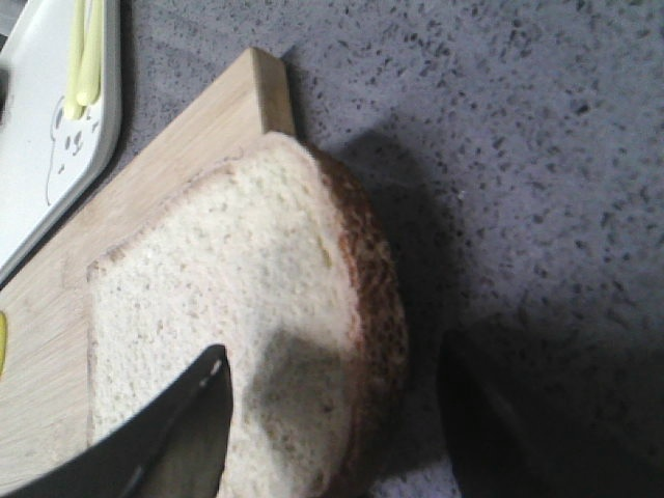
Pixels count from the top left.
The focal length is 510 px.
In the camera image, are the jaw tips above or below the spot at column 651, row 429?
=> above
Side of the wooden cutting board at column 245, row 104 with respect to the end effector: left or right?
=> left
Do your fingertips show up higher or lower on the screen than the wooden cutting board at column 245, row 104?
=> lower
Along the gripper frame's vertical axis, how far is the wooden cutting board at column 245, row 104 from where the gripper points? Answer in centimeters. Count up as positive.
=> 5.1
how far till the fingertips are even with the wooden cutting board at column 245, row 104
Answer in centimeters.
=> 9.5
